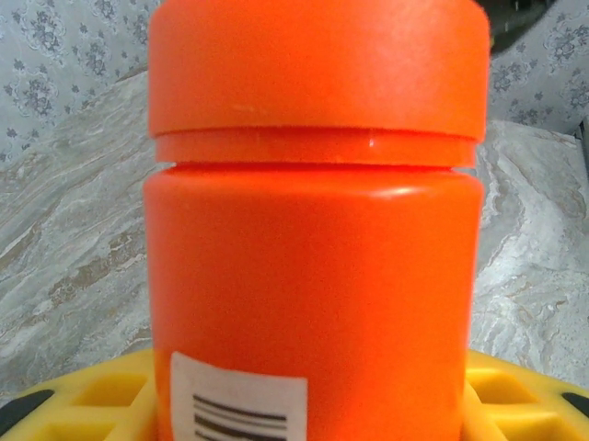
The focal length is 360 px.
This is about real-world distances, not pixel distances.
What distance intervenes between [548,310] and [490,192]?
0.523 feet

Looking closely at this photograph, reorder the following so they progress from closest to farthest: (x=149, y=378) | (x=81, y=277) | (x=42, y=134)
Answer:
(x=149, y=378)
(x=81, y=277)
(x=42, y=134)

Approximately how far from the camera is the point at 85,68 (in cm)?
54.4

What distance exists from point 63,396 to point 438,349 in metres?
0.063

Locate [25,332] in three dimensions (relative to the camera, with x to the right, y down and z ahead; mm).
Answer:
(-245, 100, 320)

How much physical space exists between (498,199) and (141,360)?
46.4 cm

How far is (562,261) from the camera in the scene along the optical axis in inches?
15.25

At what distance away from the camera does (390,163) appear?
0.046 meters

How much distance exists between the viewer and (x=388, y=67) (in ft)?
0.139

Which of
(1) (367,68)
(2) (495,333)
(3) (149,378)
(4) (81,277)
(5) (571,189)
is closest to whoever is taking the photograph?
(1) (367,68)

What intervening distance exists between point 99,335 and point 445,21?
1.187 feet

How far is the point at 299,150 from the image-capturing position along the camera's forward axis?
0.044 m

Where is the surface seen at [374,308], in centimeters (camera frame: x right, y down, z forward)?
(1.0, 1.1, 4.6)

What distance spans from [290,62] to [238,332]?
0.035 meters

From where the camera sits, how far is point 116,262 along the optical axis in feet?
1.210

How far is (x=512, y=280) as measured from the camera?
370mm

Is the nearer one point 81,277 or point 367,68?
point 367,68

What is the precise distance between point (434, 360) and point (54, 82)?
2.043 ft

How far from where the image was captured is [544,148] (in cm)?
50.9

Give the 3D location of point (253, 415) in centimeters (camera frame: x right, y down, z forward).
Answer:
(-0.6, 2.7, 5.0)

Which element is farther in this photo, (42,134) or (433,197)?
(42,134)

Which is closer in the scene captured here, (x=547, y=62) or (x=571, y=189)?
(x=571, y=189)

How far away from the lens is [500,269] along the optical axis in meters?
0.378
